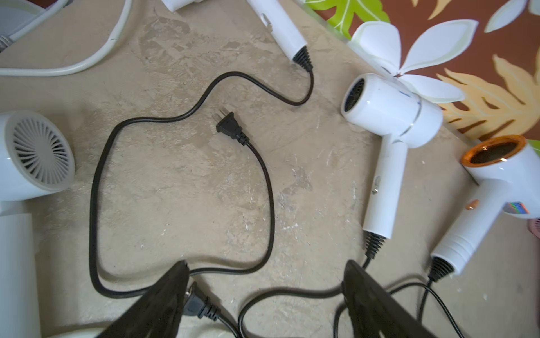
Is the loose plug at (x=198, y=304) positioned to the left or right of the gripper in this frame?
left
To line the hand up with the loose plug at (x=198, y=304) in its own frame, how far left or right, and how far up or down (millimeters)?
left: 67mm, down: 108mm
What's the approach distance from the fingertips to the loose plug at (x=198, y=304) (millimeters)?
approx. 45mm
